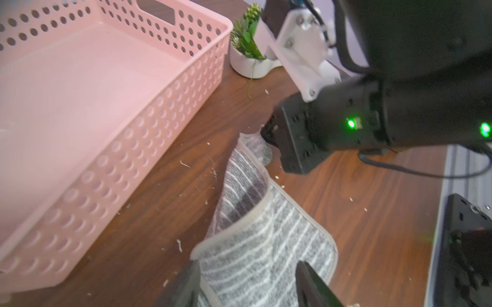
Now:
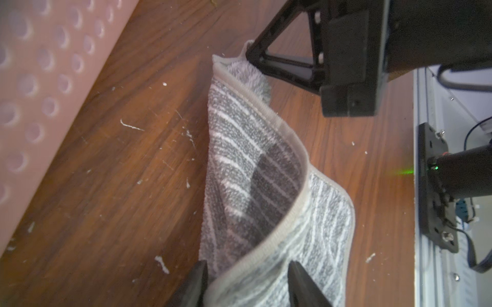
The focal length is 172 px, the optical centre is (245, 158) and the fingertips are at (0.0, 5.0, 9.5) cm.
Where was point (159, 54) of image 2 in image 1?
[209, 127]
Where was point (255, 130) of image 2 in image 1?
[252, 174]
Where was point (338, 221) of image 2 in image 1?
[318, 259]
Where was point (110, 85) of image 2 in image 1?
[180, 142]
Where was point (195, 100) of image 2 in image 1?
[223, 154]
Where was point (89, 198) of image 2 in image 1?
[155, 198]
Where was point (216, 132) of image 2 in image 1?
[227, 171]
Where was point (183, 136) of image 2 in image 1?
[211, 173]
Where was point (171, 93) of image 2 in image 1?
[210, 148]
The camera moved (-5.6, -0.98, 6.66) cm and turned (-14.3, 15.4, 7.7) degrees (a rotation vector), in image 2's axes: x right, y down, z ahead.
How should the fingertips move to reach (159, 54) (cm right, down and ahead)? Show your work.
Match in image 1: (209, 127)
Lens distortion: small, but non-square pixels can throw off triangulation
Depth by eye: about 14.4 cm
Right of the camera: about -7.2 cm
Down from the camera: about -8.2 cm
Offset = (right, down, depth) - fingertips = (-7.2, -8.2, 14.4) - (0.0, 5.0, 9.5) = (-7.2, -13.2, 4.9) cm
Would closing now pinch that exact spot? no
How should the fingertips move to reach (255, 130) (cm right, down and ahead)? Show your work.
Match in image 1: (252, 174)
Lens distortion: small
Without the rotation = (252, 174) rotated by (14.3, -15.4, -7.7) degrees = (204, 133)
Shift in x = 204 - 255 = -51 px
Pixels from centre = 204 - 245 = -41 px
Depth = (focal length * move right - pixels from centre * move ahead) / shift = (172 * (-5.6) - (-41) * 6.66) / (-51) = (-963.2 - (-273.06)) / (-51) = -690.14 / (-51) = 13.5 cm
Right of the camera: about 0.8 cm
Down from the camera: about -2.0 cm
Offset = (right, down, depth) - fingertips = (0.8, -2.0, 13.5) - (0.0, 5.0, 9.5) = (0.8, -7.0, 4.0) cm
Would closing now pinch that exact spot? no
